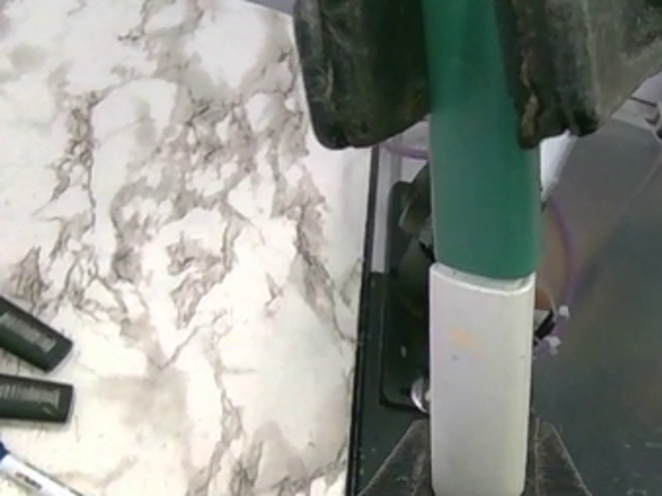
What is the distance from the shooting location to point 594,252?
0.703m

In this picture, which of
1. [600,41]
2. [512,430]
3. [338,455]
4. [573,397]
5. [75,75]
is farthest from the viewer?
[75,75]

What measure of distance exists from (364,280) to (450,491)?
20.77 inches

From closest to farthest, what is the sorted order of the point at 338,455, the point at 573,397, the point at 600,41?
the point at 600,41, the point at 338,455, the point at 573,397

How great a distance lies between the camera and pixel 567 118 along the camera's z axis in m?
0.075

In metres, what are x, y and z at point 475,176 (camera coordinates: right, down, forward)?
(0.016, -0.008, 0.091)

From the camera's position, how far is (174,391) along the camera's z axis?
547 mm

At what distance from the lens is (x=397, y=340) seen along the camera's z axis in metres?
0.601

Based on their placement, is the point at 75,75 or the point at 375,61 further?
the point at 75,75

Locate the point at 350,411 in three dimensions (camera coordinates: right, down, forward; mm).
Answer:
(14, 108, 566)

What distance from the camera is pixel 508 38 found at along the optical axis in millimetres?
73

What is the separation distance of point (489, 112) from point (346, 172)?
1.979ft

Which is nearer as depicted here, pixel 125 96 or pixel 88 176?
pixel 88 176

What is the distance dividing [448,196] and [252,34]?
687 millimetres

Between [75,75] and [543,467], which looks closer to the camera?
[543,467]

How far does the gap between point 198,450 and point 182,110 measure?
275mm

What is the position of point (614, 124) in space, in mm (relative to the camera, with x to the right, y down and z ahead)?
(279, -125, 816)

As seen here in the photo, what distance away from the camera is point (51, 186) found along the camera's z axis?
61.6 cm

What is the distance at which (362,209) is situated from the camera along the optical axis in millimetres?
671

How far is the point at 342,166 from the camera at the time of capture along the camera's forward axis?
693 mm

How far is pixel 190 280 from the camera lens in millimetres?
597

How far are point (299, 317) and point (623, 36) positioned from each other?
51.2 cm
